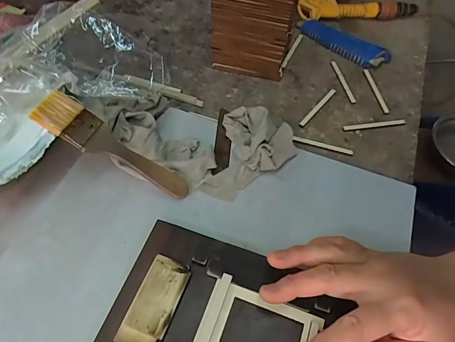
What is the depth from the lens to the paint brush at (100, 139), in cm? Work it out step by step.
Edge pixels: (42, 101), (186, 197)
Real size across the view ≈ 16.1 cm
Size in pixels = sqrt((186 - 42)^2 + (197 - 101)^2) = 173 px
Focal length ≈ 360 px
Depth = focal length * real size / size in pixels = 360 * 16.1 / 173 = 33.5 cm
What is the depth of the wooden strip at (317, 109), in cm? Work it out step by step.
Edge pixels: (334, 89), (299, 126)
Real size across the view ≈ 6.4 cm
Size in pixels = sqrt((334 - 299)^2 + (126 - 89)^2) = 51 px
Depth = focal length * real size / size in pixels = 360 * 6.4 / 51 = 45.2 cm
